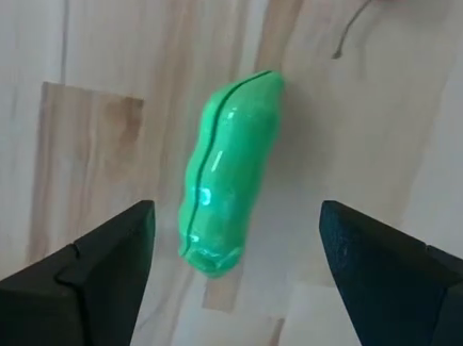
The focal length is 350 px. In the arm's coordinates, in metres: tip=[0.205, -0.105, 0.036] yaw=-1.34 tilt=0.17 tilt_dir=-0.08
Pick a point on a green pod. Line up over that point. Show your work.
Green pod: pixel (232, 171)
Spot straight below the gripper: (236, 194)
Error right in the picture ≈ -0.002 m
Error up in the picture ≈ 0.010 m
Picture right, in the arm's axes = (cos(yaw), sin(yaw)) = (cos(-1.34), sin(-1.34)) = (0.229, -0.973)
Picture up, in the arm's axes = (-sin(yaw), cos(yaw)) = (0.973, 0.229)
Move = error right · picture right + error up · picture up = -0.002 · (0.229, -0.973) + 0.010 · (0.973, 0.229) = (0.009, 0.004) m
Goal = tip + move = (0.205, -0.105) + (0.009, 0.004) = (0.214, -0.101) m
Length of the move = √(0.009² + 0.004²) = 0.010 m
Lined up to begin with (within 0.02 m)? 0.010 < 0.02, so yes
